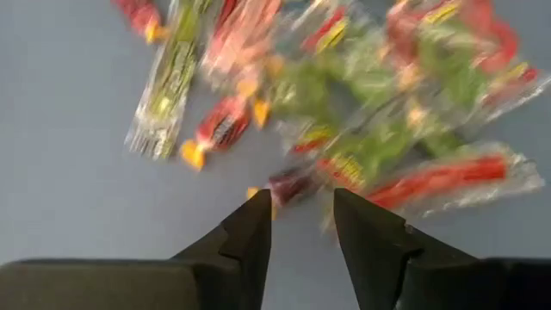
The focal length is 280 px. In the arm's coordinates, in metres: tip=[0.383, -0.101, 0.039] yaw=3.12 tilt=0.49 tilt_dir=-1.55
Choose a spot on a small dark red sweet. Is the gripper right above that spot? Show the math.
Small dark red sweet: pixel (288, 186)
Going straight down, the gripper lands at: (298, 203)
Error right in the image ~ -0.005 m
Error up in the image ~ 0.009 m
Image right, in the arm's axes = (cos(yaw), sin(yaw)) = (cos(3.12), sin(3.12)) = (-1.000, 0.022)
Image up, in the arm's axes = (-sin(yaw), cos(yaw)) = (-0.022, -1.000)
Move = error right * image right + error up * image up = -0.005 * (-1.000, 0.022) + 0.009 * (-0.022, -1.000) = (0.005, -0.009) m
New position = tip + move = (0.383, -0.101) + (0.005, -0.009) = (0.388, -0.110) m
Length of the move = sqrt(0.005**2 + (-0.009)**2) = 0.010 m
Lined up (within 0.02 m)? 0.010 < 0.02, so yes
